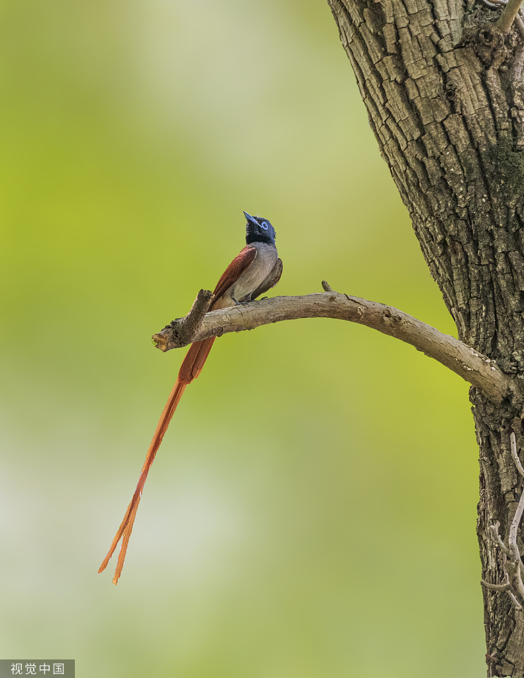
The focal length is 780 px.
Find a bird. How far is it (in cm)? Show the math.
Location: (226, 295)
Edge pixels: (99, 569), (269, 222)
Span in pixels = sqrt((269 - 99)^2 + (569 - 222)^2) = 386 px
Physical span: about 40.0 cm
Distance = focal length * physical span / span in pixels = 780 * 40.0 / 386 = 80.8 cm
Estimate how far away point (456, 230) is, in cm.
76.8
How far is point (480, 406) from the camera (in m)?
0.760
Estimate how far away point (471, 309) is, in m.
0.770
